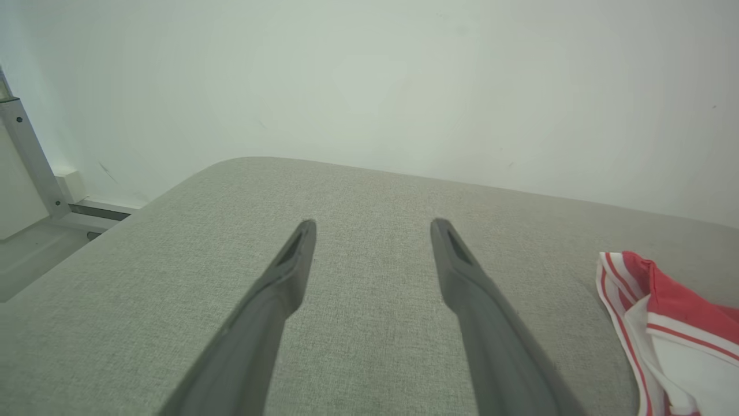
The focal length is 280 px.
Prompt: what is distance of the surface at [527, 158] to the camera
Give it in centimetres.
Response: 62.6 centimetres

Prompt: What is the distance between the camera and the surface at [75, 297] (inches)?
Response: 8.8 inches

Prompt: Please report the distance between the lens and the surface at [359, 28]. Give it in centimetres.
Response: 53.6 centimetres

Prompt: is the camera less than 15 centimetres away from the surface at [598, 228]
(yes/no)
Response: no

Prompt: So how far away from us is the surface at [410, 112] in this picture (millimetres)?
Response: 603 millimetres

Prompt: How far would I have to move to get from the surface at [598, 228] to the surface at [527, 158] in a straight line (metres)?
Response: 0.290 metres

